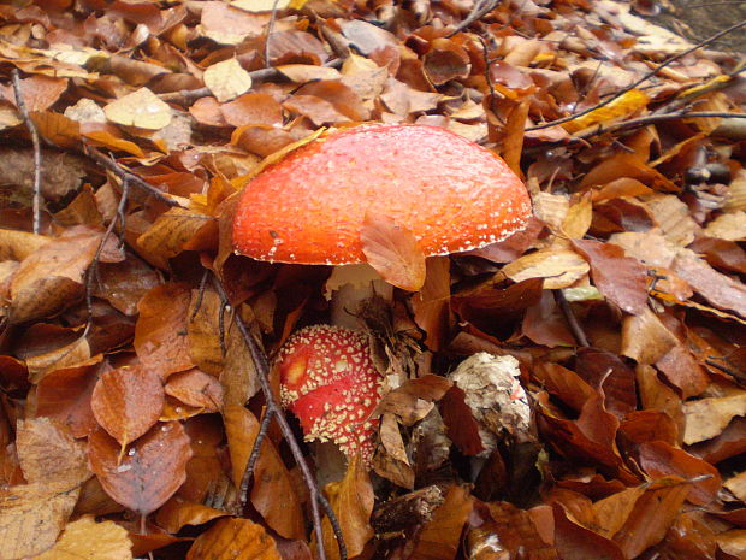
(1) How long do you think the dry beech leaf seen at <265, 475> is? [meters] Roughly is fine.
Solution: Around 0.07 meters
(2) For my depth test, please say which of the wet leaf seen at <142, 466> and the twig seen at <205, 90> is the farther object.
Solution: The twig
(3) In the real world, how wide is the wet leaf seen at <142, 466>? [meters] Roughly is fine.
Solution: Around 0.04 meters
(4) Between the red mushroom cap seen at <378, 186> and the bare twig seen at <35, 148>, who has larger size in reality?
Solution: The red mushroom cap
